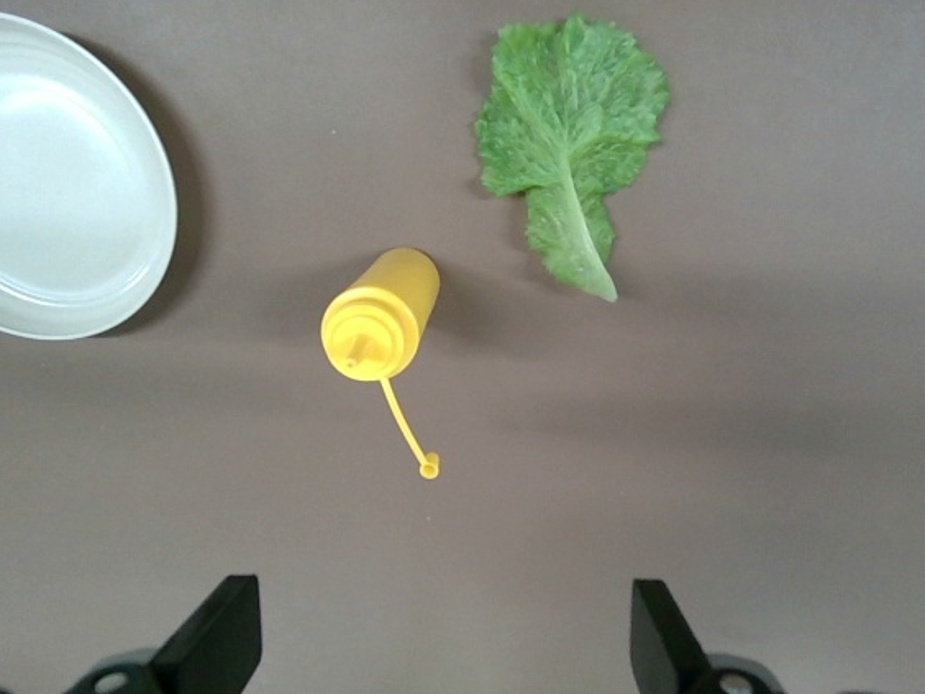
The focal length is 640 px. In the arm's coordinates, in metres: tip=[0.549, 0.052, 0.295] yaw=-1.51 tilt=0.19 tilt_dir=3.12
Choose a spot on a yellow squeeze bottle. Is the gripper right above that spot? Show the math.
Yellow squeeze bottle: pixel (374, 325)
Spot straight below the gripper: (479, 319)
Error right in the image ≈ -0.045 m
Error up in the image ≈ 0.034 m
Image right, in the arm's axes = (cos(yaw), sin(yaw)) = (cos(-1.51), sin(-1.51)) = (0.061, -0.998)
Image up, in the arm's axes = (-sin(yaw), cos(yaw)) = (0.998, 0.061)
Move = error right · image right + error up · image up = -0.045 · (0.061, -0.998) + 0.034 · (0.998, 0.061) = (0.031, 0.047) m
Goal = tip + move = (0.549, 0.052) + (0.031, 0.047) = (0.580, 0.099) m
Length of the move = √(0.031² + 0.047²) = 0.056 m
Lined up (within 0.02 m)? 0.056 ≥ 0.02, so no
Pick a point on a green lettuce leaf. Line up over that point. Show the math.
Green lettuce leaf: pixel (566, 122)
Spot straight below the gripper: (479, 319)
Error right in the image ≈ 0.056 m
Error up in the image ≈ 0.129 m
Image right, in the arm's axes = (cos(yaw), sin(yaw)) = (cos(-1.51), sin(-1.51)) = (0.061, -0.998)
Image up, in the arm's axes = (-sin(yaw), cos(yaw)) = (0.998, 0.061)
Move = error right · image right + error up · image up = 0.056 · (0.061, -0.998) + 0.129 · (0.998, 0.061) = (0.132, -0.048) m
Goal = tip + move = (0.549, 0.052) + (0.132, -0.048) = (0.681, 0.004) m
Length of the move = √(0.132² + (-0.048)²) = 0.140 m
Lined up before moving (within 0.02 m)? 0.140 ≥ 0.02, so no
